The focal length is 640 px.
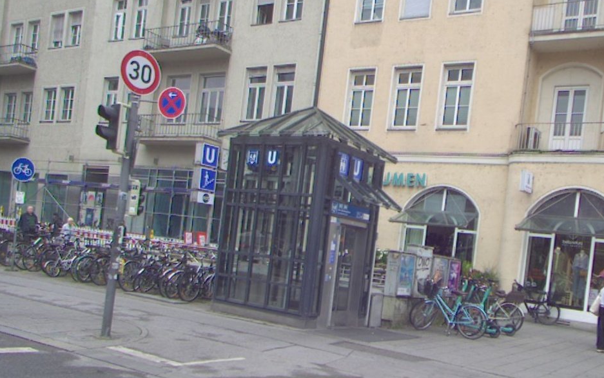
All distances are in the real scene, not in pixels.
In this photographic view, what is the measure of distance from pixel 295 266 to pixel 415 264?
3280 mm

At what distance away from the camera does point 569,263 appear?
20953mm

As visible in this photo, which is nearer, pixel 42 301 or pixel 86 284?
pixel 42 301

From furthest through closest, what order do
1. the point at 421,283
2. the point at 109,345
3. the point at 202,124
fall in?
the point at 202,124, the point at 421,283, the point at 109,345

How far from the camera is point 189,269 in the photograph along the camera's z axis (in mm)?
14215

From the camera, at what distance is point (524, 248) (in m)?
19.1

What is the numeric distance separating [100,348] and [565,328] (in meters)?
13.7

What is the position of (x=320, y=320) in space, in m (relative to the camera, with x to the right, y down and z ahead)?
(0.35, 2.42, 11.96)

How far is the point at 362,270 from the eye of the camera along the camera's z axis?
13.1 metres

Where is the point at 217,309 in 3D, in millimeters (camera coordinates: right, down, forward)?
(-1697, 2369, 12995)

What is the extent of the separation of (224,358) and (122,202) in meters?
25.1

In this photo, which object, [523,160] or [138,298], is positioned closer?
[138,298]

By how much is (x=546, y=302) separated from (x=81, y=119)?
25.8 m

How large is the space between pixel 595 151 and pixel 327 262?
34.1 feet

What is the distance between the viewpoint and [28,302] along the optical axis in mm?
11669

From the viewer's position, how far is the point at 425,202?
22.4m

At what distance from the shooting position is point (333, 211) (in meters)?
12.1

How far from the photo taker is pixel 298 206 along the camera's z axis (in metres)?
12.1

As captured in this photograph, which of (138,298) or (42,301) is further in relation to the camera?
(138,298)

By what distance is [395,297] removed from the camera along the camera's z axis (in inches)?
533

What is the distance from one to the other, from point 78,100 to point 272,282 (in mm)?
26153

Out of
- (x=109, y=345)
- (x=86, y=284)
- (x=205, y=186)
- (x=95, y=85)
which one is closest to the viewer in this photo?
(x=109, y=345)

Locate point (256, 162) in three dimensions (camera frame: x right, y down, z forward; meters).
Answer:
(-0.87, -0.49, 12.89)
